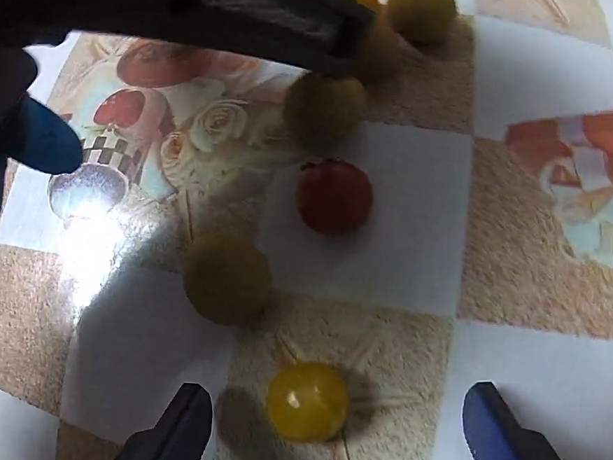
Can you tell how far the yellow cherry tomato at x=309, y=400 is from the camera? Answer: About 10.8 centimeters.
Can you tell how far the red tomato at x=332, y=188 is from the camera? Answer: About 11.9 centimeters.
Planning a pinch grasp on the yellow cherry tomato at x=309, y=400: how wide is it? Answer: Maybe 2.2 centimeters.
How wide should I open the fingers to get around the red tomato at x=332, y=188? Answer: Maybe 2.2 centimeters.
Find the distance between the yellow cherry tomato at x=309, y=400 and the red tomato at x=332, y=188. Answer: They're about 5.8 centimeters apart.
